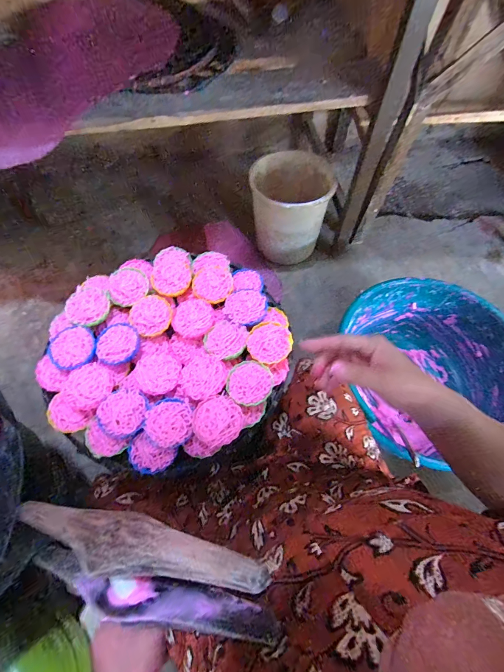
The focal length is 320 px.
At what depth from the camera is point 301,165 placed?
0.964 meters

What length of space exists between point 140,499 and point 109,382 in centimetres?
23.2

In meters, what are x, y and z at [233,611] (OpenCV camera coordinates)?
(-0.016, 0.239, 0.274)

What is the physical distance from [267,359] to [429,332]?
643 millimetres

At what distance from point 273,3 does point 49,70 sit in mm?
556

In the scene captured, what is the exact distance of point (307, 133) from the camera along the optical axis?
1.143 meters

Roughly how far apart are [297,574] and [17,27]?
45.46 inches

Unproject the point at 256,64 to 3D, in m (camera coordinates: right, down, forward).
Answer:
(0.009, -0.611, 0.712)

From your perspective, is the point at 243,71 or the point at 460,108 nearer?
the point at 243,71

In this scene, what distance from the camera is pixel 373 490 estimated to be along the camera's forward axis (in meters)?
0.364

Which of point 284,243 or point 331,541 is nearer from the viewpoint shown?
point 331,541

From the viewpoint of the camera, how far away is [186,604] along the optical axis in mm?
288

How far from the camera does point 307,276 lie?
0.998 meters

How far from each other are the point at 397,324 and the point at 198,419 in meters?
0.714

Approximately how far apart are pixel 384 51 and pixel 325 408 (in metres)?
0.647

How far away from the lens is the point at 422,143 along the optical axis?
124.8cm

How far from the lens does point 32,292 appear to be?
996 millimetres

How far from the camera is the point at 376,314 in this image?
2.901ft

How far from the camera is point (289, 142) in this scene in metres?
1.193

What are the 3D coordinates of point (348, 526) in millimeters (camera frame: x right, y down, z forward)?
(92, 182, 303)

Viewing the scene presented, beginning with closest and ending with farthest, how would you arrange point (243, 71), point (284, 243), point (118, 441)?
1. point (118, 441)
2. point (243, 71)
3. point (284, 243)

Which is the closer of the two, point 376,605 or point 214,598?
point 376,605

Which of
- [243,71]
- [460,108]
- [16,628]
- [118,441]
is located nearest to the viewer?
[118,441]
